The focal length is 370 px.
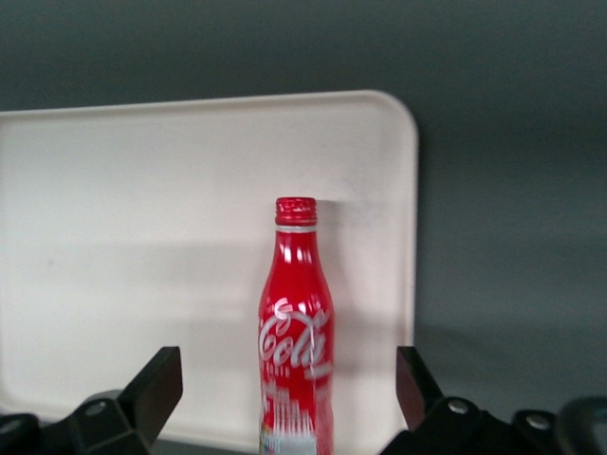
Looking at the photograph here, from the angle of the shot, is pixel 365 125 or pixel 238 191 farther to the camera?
pixel 238 191

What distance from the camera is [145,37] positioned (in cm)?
31.0

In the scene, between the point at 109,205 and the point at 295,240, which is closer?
the point at 295,240

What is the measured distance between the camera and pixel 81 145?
326mm

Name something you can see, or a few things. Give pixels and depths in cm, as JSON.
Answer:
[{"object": "bottle", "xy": [296, 331], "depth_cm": 24.0}, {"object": "tray", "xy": [143, 238], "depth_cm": 32.0}]

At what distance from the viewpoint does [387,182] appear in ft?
0.92

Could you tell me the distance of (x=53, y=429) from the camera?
0.316 feet

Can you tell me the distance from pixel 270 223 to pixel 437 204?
0.13 m

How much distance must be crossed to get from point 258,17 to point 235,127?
0.293 ft

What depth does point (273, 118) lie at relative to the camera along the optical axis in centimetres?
29.3

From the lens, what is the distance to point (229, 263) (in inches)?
12.08

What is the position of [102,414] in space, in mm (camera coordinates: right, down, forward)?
(-53, 48, 93)

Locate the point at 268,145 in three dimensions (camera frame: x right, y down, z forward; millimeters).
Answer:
(-31, -67, 295)

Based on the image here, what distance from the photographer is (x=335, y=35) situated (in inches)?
11.09

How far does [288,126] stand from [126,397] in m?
0.23

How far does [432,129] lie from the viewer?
0.27 metres

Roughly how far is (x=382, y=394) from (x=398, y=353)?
0.559 feet

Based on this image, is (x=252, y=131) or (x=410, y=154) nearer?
(x=410, y=154)
